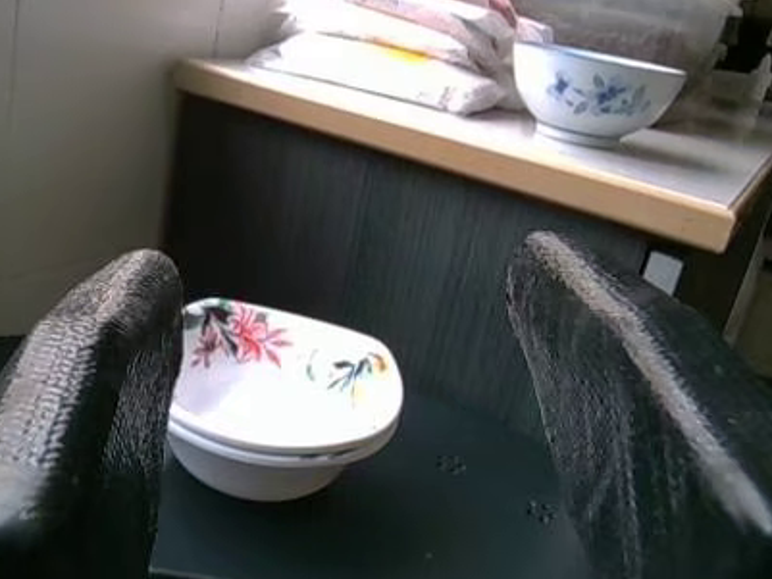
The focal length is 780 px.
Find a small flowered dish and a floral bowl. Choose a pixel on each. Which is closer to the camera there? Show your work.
Small flowered dish: at (278, 381), depth ≈ 45.2 cm
Floral bowl: at (586, 97), depth ≈ 52.0 cm
Depths: 45.2 < 52.0
Closer to the camera: small flowered dish
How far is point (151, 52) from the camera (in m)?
0.624
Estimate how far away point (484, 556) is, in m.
0.379
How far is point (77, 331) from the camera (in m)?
0.073
